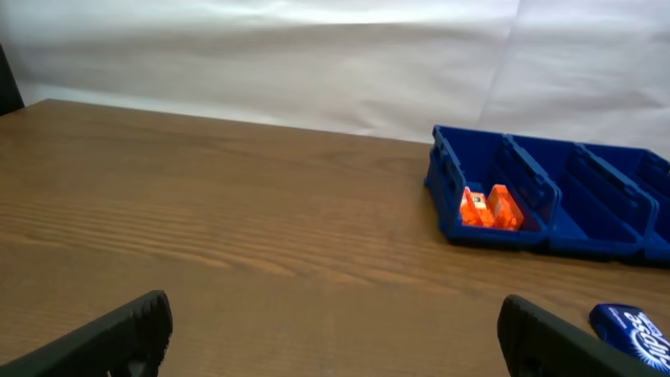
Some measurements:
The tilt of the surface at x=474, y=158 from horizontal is 90°.
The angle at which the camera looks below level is 32°.
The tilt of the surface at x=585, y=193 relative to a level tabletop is 89°.
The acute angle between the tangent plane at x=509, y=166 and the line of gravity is 0°.
